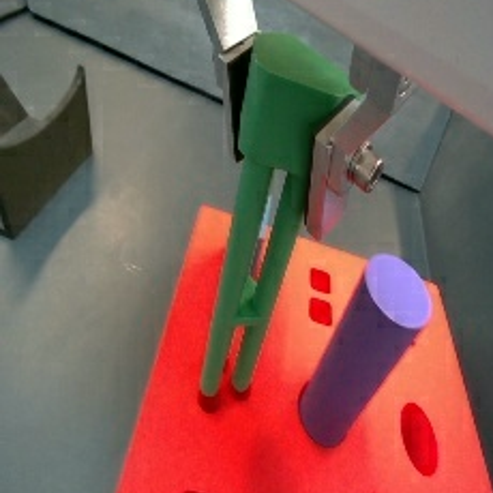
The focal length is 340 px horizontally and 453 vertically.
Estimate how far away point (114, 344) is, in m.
0.263
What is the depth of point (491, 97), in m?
0.060
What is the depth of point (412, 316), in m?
0.145
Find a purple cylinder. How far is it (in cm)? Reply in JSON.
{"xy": [389, 303], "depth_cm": 14.6}
